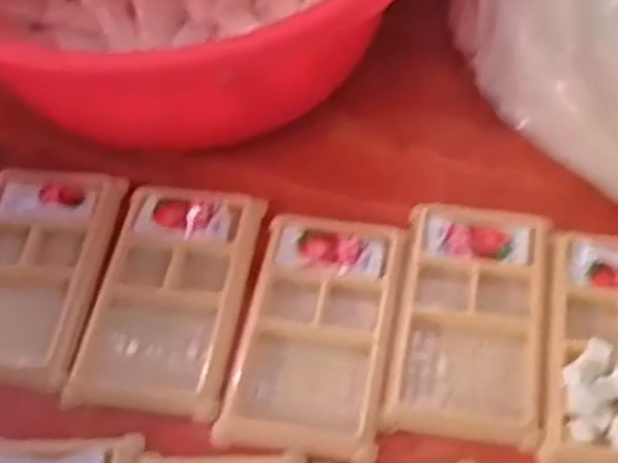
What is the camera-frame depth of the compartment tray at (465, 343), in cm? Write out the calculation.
Edge pixels: (493, 210), (460, 439)
Real size parallel to the image plane ~ 12.5 cm
Apparent size = sqrt((493 - 460)**2 + (439 - 210)**2) = 231 px
Focal length ~ 820 px
Depth = focal length * real size / apparent size = 820 * 12.5 / 231 = 44.4 cm
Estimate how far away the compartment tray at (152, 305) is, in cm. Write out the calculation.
Edge pixels: (189, 189), (136, 409)
Real size parallel to the image plane ~ 12.3 cm
Apparent size = sqrt((189 - 136)**2 + (409 - 189)**2) = 226 px
Depth = focal length * real size / apparent size = 820 * 12.3 / 226 = 44.6 cm
